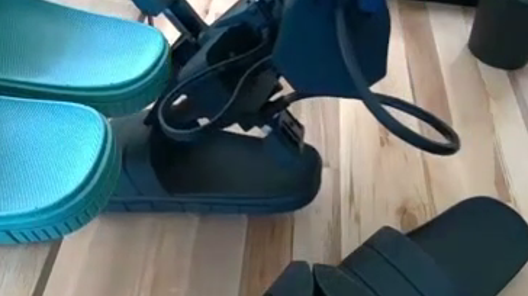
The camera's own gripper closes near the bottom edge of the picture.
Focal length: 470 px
Gripper pointing at the black slide near column 222, row 177 with under 4cm of offset from its axis?
=> no
